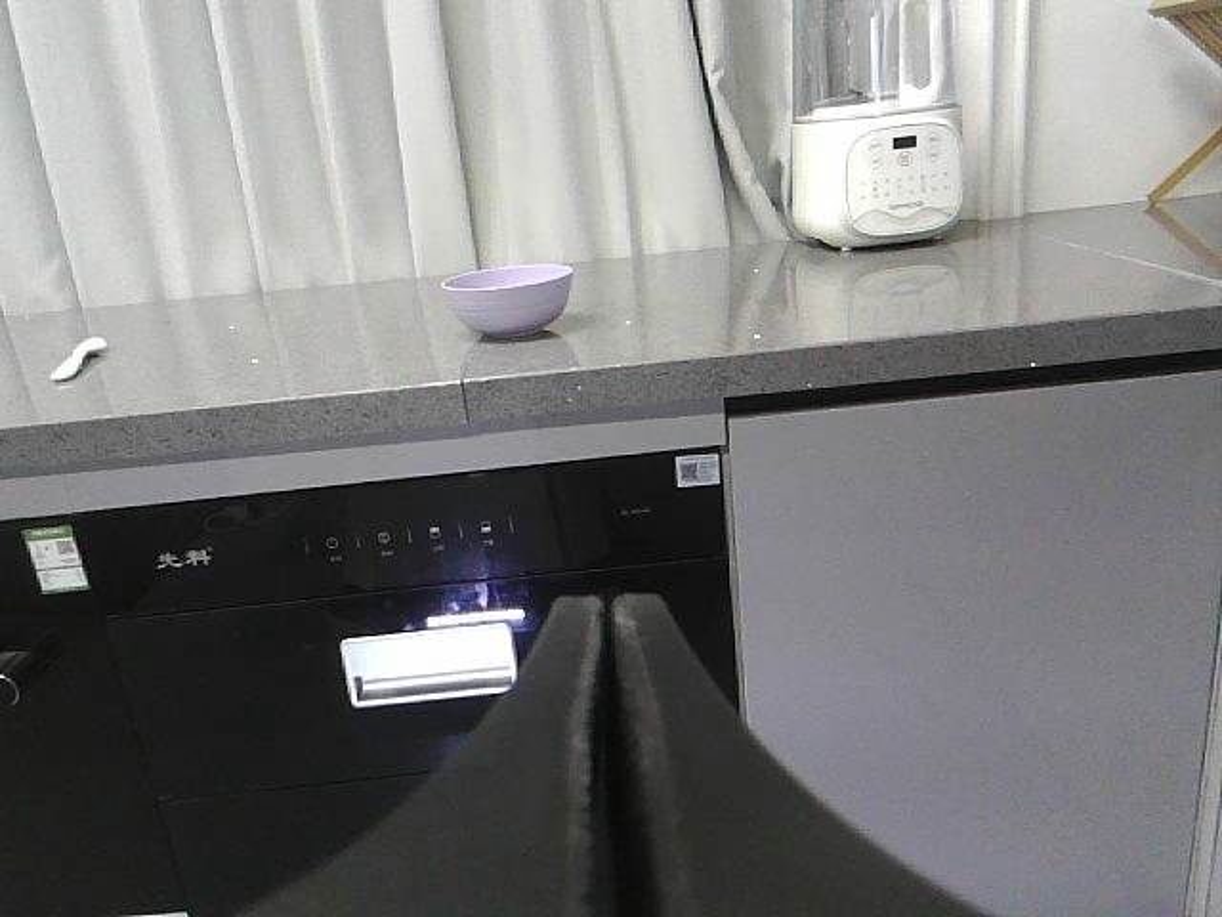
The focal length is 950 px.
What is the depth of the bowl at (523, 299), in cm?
92.5
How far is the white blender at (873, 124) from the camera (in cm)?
117.6
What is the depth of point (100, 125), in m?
1.37
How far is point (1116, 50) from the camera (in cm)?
133.6
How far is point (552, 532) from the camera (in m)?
0.88
